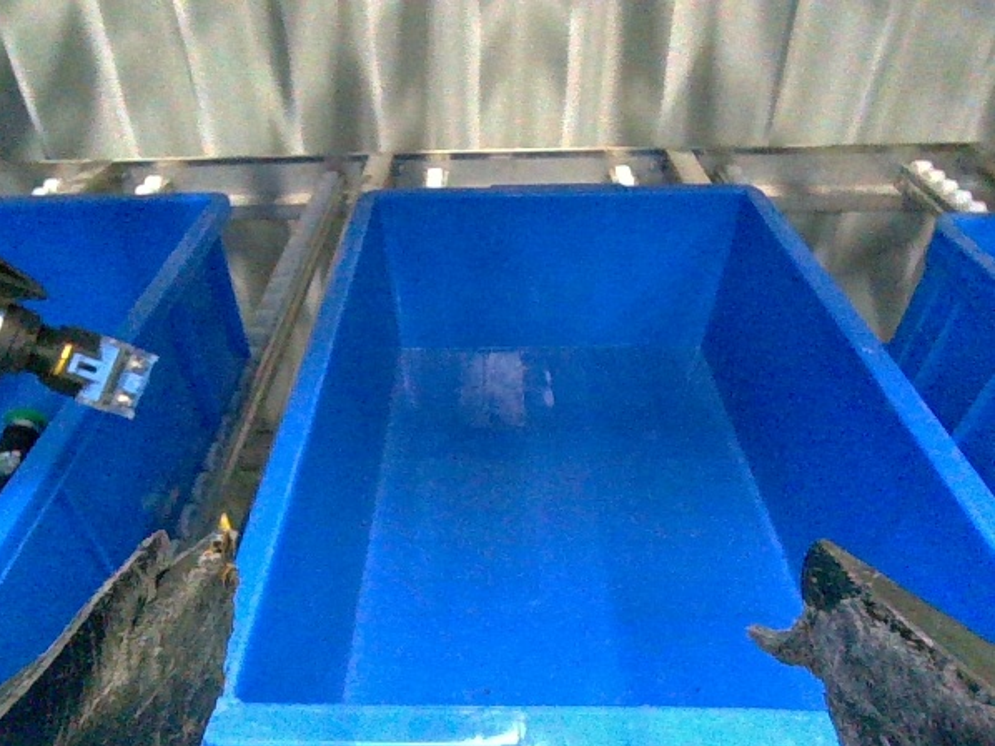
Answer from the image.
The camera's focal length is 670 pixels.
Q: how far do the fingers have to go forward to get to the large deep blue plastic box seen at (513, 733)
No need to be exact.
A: about 6 cm
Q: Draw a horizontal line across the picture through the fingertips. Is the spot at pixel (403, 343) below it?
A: no
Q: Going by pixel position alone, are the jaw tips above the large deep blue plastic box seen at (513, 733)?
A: yes
